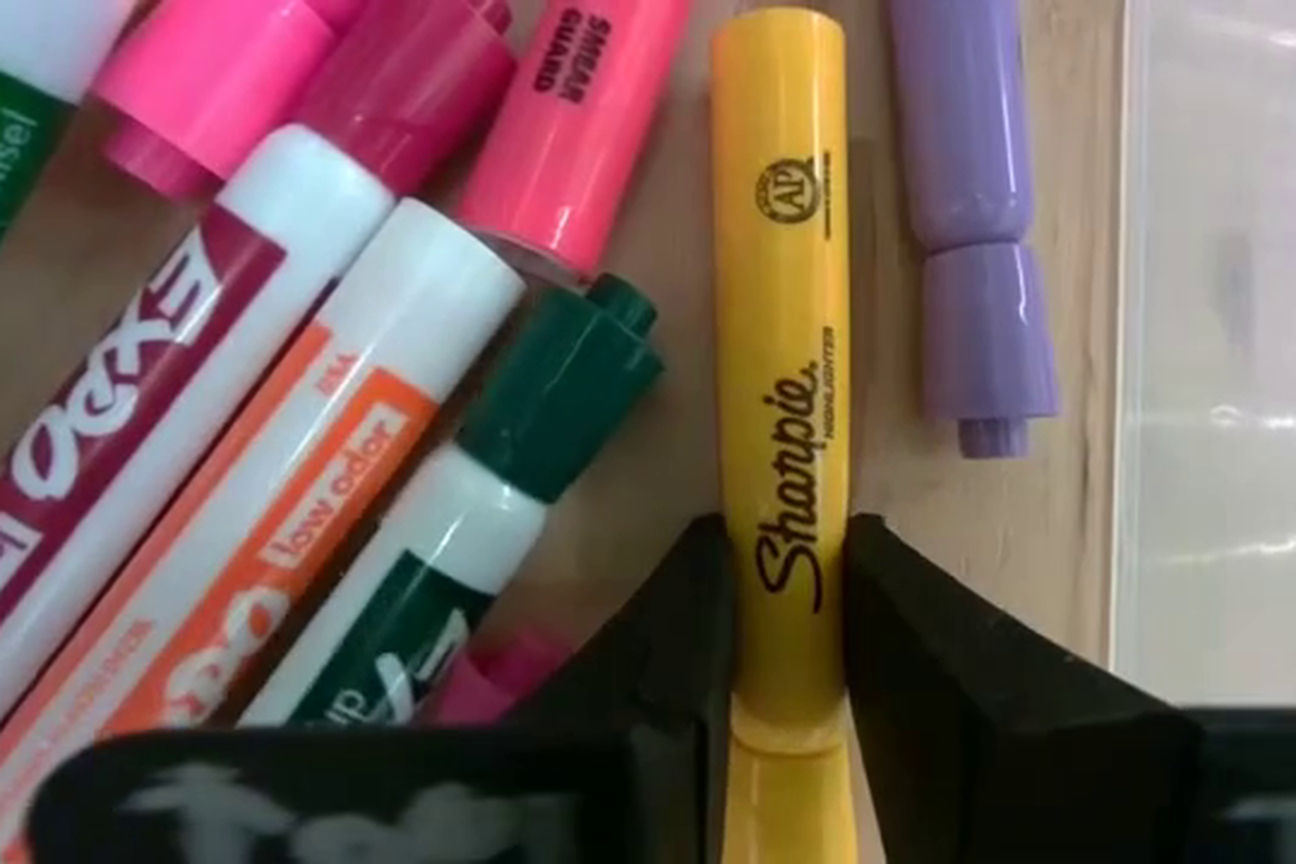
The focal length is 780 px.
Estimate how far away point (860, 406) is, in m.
0.110
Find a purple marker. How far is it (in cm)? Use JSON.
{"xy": [968, 241], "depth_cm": 10.3}
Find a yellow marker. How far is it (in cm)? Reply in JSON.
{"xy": [776, 361], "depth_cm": 9.4}
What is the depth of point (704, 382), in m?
0.106
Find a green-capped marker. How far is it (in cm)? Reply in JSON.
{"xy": [478, 541], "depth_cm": 9.0}
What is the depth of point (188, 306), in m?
0.085
